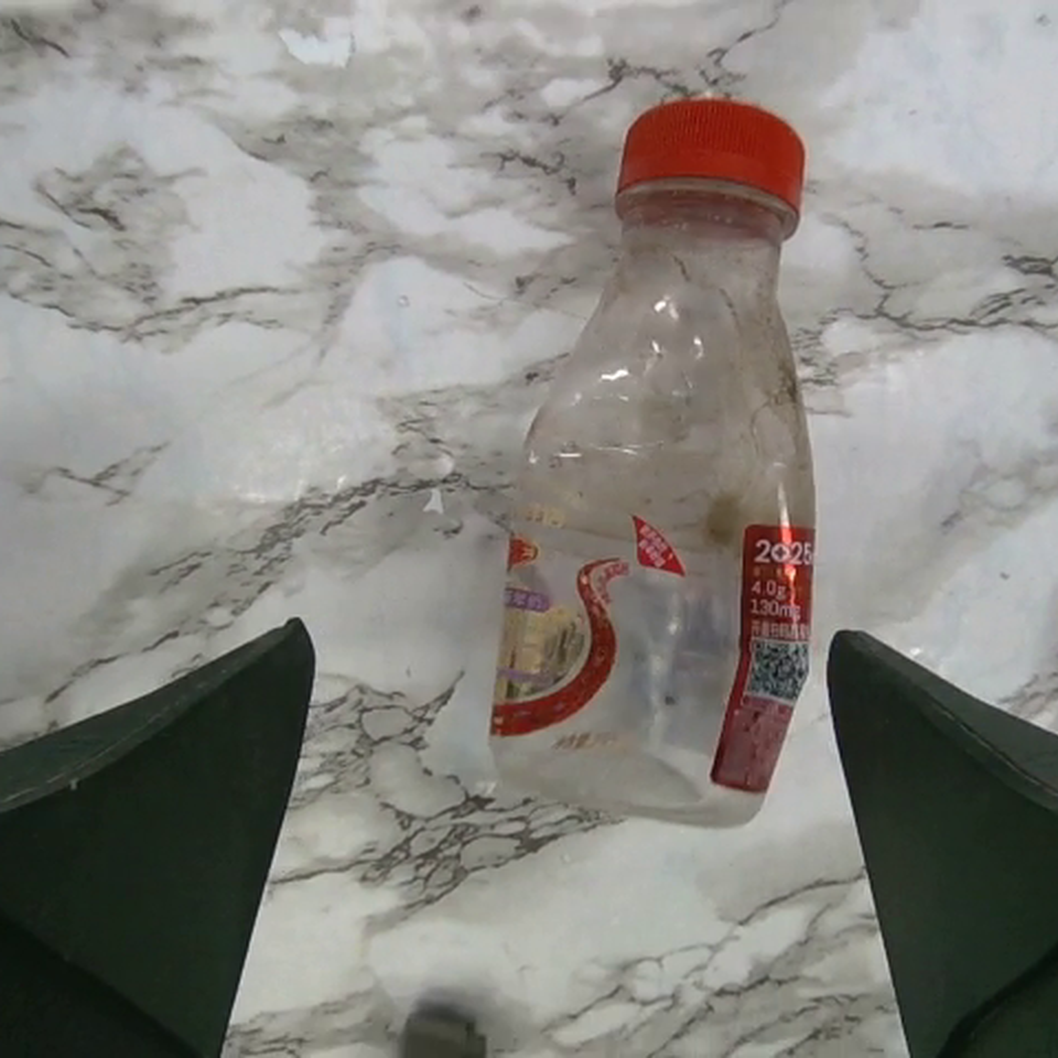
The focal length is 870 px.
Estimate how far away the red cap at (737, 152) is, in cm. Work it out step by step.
Actual span ≈ 3.6 cm
Edges: (626, 141), (802, 159)
Span in pixels = sqrt((802 - 626)^2 + (159 - 141)^2) = 177 px
Distance from the camera = focal length * actual span / span in pixels = 870 * 3.6 / 177 = 17.7 cm
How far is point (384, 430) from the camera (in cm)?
21.0
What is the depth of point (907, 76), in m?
0.212
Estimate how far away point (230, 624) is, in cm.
21.2
